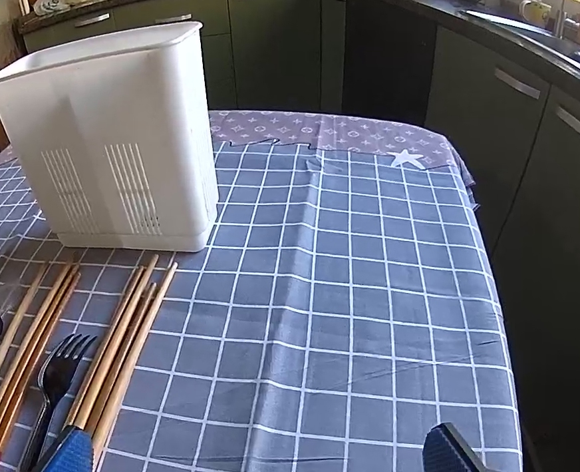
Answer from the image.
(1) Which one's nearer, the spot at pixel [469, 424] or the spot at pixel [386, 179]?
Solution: The spot at pixel [469, 424].
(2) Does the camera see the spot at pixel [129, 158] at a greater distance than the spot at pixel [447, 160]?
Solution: No.
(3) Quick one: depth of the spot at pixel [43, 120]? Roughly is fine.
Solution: Roughly 224 millimeters.
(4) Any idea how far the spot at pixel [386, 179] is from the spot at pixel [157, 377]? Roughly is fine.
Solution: Roughly 268 millimeters.
